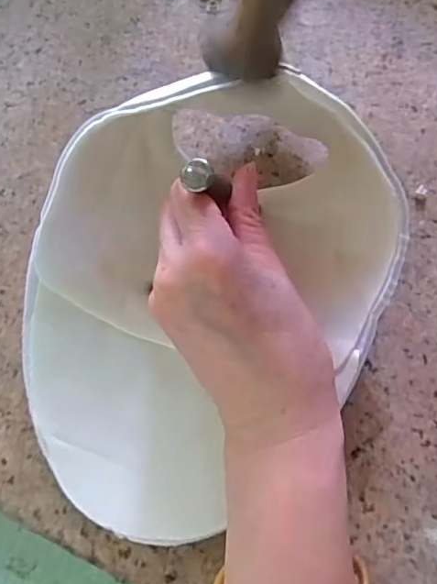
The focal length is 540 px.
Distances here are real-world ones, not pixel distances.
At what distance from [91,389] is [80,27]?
0.244m

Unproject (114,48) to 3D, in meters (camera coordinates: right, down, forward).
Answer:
(-0.072, -0.168, 0.348)

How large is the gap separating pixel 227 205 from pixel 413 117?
0.491 ft

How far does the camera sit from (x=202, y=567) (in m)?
0.282

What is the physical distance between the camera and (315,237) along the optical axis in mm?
291

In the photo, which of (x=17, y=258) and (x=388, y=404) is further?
(x=17, y=258)

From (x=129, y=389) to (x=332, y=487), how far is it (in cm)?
11.2

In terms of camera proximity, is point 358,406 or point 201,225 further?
point 358,406

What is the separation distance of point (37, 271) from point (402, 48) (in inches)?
10.36

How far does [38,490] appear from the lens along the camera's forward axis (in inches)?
11.53

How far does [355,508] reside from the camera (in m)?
0.283

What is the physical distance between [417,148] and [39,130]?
23.7 cm

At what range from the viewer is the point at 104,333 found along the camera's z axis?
0.947 ft

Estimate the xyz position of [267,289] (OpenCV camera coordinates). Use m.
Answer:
(0.020, -0.003, 0.225)

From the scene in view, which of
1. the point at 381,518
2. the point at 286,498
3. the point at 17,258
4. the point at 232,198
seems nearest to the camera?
the point at 286,498

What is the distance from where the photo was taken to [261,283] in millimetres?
225

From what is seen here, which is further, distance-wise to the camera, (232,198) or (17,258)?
(17,258)

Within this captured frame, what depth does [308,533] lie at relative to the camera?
0.722 ft

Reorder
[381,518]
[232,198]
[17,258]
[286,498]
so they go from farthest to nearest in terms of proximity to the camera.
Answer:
[17,258]
[381,518]
[232,198]
[286,498]

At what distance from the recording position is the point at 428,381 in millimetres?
291

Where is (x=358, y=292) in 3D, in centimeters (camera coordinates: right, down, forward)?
(6.6, -0.2, 26.4)

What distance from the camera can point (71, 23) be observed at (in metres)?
0.354

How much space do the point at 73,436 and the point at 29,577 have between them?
0.078m
